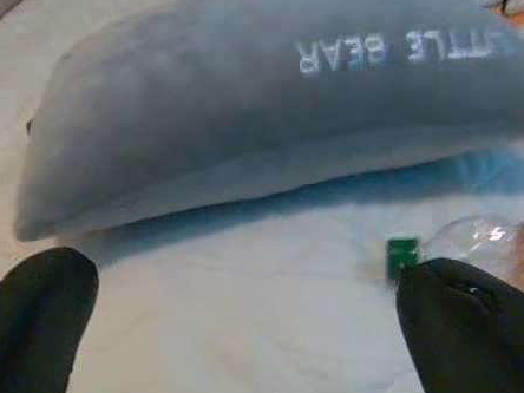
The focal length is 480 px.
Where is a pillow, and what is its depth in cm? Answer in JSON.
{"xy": [301, 86], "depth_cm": 32.9}
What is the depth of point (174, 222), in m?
0.419
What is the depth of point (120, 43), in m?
0.352
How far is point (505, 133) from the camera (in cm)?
34.9
